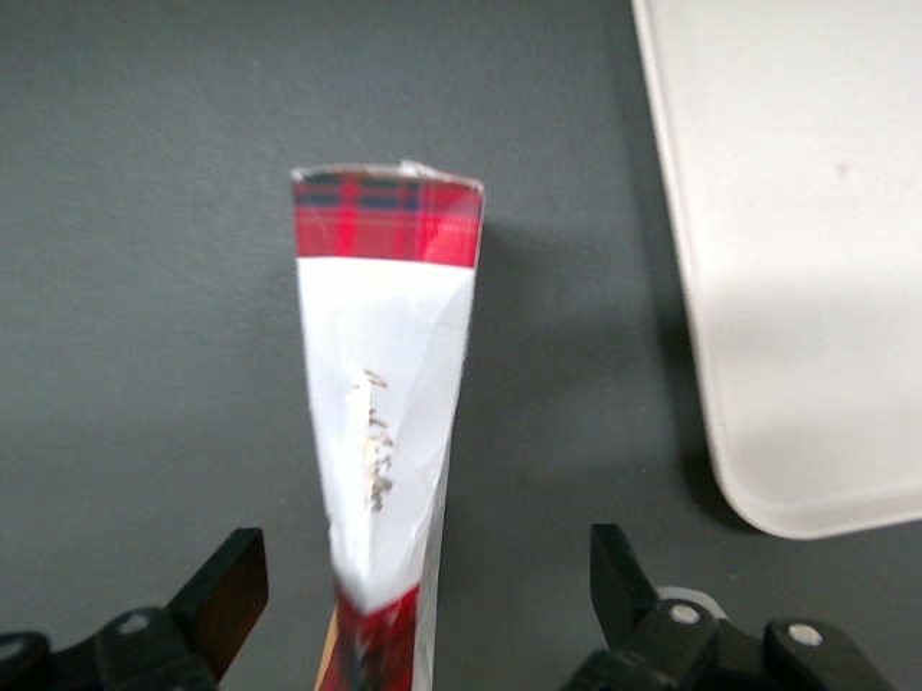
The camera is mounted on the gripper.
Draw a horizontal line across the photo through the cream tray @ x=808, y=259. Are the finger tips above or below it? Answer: Below
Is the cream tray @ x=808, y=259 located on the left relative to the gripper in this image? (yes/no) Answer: No
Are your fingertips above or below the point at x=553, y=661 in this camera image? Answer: Above
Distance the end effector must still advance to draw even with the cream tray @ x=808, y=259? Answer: 6.2 centimetres
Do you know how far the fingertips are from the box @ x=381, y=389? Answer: 7.1 centimetres
